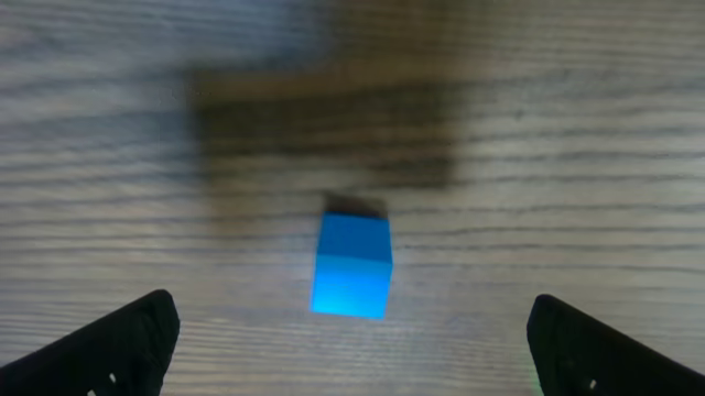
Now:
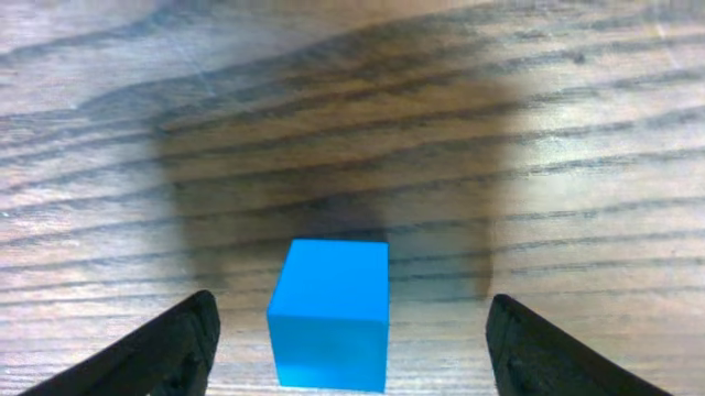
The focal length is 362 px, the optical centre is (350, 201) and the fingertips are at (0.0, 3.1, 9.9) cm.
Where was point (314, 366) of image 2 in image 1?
[342, 293]
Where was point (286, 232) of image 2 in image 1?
[319, 208]
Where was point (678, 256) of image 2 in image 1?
[576, 243]
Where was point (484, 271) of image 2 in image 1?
[452, 244]
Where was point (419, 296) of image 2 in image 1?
[407, 260]
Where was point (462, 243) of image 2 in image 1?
[438, 224]
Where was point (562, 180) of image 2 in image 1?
[504, 188]
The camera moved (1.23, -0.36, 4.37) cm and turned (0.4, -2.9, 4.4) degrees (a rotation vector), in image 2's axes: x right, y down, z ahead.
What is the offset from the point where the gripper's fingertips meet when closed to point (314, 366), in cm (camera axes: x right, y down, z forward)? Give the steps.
Match in image 1: (342, 293)
Lens distortion: small
Without the rotation = (342, 293) rotated by (-0.4, 2.9, -4.4) degrees = (368, 295)
Disparity in y = 295 - 366 = -71 px
Pixels from centre = 295 - 201 = 94 px
Depth = (focal length × move down - pixels from centre × move ahead) / disparity = (362 × (-0.36) - 94 × 4.37) / (-71) = (-130.32 - 410.78) / (-71) = -541.1 / (-71) = 7.6 cm
Right of the camera = (x - centre x) × depth / focal length = (314 - 350) × 7.6 / 362 = -0.8 cm
Down from the camera = (y - centre y) × depth / focal length = (366 - 201) × 7.6 / 362 = 3.5 cm
From the fingertips = (right, down, depth) - fingertips = (-0.8, 3.5, 7.6) - (0.0, 3.1, 9.9) = (-0.8, 0.4, -2.3) cm
Between the fingers? yes
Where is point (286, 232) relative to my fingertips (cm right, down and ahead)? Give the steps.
Match in image 1: (319, 208)
Lens distortion: small
Without the rotation = (319, 208) rotated by (-0.4, 2.9, -4.4) degrees = (338, 212)
Disparity in x = 338 - 286 = 52 px
Pixels from centre = 338 - 350 = -12 px
Depth = (focal length × move right - pixels from centre × move ahead) / disparity = (362 × 1.23 - (-12) × 4.37) / 52 = (445.26 - (-52.44)) / 52 = 497.7 / 52 = 9.6 cm
Right of the camera = (x - centre x) × depth / focal length = (286 - 350) × 9.6 / 362 = -1.7 cm
Down from the camera = (y - centre y) × depth / focal length = (232 - 201) × 9.6 / 362 = 0.8 cm
From the fingertips = (right, down, depth) - fingertips = (-1.7, 0.8, 9.6) - (0.0, 3.1, 9.9) = (-1.7, -2.3, -0.3) cm
Between the fingers? no
